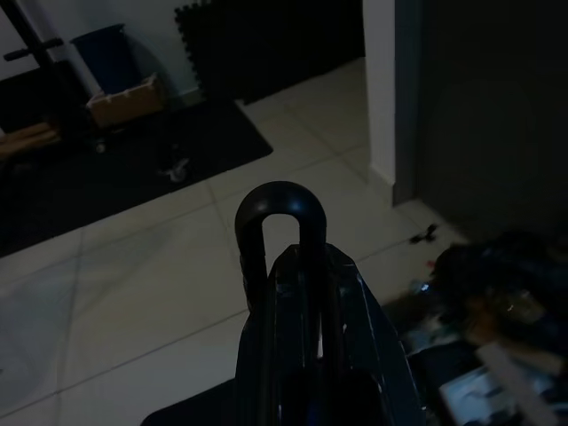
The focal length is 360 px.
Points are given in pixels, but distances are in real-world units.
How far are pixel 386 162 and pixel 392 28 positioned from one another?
1.288 feet

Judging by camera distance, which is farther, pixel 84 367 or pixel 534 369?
pixel 84 367

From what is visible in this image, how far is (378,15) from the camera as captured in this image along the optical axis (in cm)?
91.3

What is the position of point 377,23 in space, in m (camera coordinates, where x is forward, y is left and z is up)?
(0.928, -0.245, 0.491)

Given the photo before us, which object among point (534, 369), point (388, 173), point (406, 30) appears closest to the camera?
point (534, 369)

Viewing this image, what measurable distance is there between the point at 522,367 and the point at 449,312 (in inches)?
5.54

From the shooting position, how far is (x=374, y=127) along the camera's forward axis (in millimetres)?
1122

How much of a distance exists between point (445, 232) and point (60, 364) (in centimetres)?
116.1

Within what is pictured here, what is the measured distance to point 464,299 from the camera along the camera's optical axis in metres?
0.653

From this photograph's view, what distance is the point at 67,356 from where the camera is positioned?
101.3 centimetres

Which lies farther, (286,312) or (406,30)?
(406,30)

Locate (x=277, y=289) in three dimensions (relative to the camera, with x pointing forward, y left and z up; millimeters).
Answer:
(75, 1, -17)

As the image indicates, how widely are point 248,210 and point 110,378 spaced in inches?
41.12

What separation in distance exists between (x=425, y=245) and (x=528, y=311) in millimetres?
424

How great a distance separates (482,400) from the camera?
0.579 meters

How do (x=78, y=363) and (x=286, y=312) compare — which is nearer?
(x=286, y=312)

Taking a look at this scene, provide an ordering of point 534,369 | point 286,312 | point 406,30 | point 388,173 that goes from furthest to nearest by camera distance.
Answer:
point 388,173
point 406,30
point 534,369
point 286,312

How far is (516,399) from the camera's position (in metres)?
0.558

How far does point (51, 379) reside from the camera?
3.169 feet

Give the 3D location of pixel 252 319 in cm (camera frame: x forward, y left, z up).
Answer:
(7.6, 0.7, -2.3)

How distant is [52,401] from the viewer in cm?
91.4

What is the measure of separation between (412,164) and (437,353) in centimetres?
61.8

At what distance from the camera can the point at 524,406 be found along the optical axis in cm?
55.4
